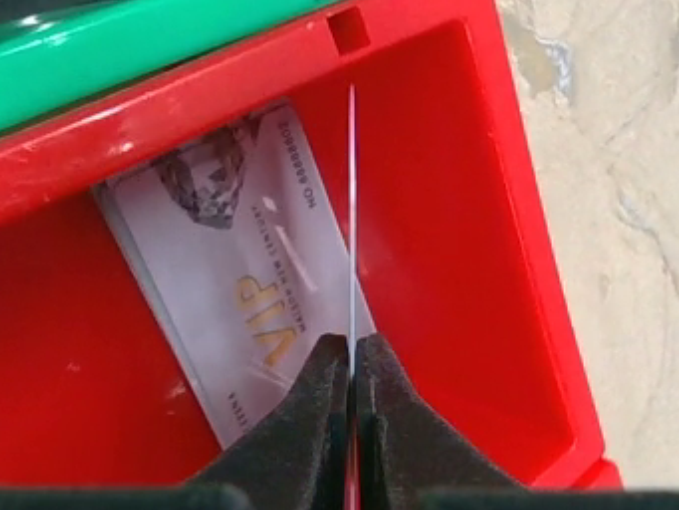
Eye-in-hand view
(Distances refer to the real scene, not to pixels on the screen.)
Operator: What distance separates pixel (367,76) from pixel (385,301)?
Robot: 6.9 centimeters.
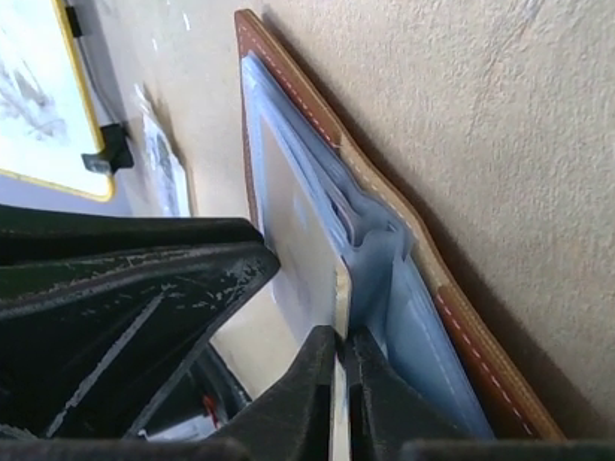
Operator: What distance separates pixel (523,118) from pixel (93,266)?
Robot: 11.5 centimeters.
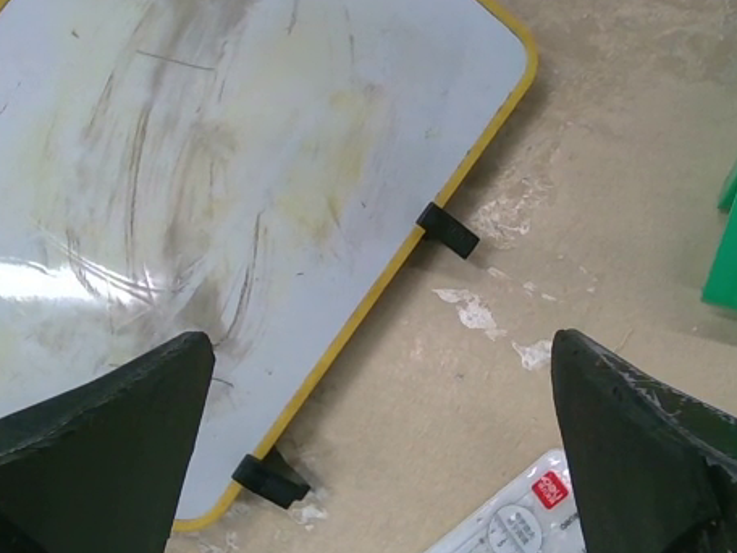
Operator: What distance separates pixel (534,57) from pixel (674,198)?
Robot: 10.0 centimeters.
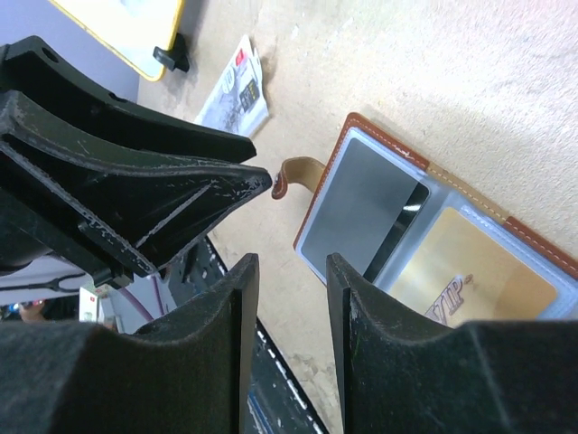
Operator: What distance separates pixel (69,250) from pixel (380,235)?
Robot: 15.1 centimeters.
